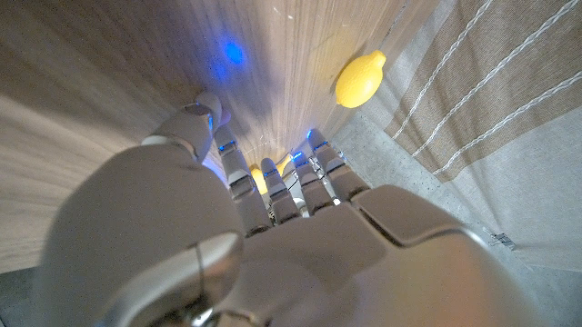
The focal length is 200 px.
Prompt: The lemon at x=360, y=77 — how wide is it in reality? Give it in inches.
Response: 2.1 inches

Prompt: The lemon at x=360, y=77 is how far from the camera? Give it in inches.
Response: 10.8 inches

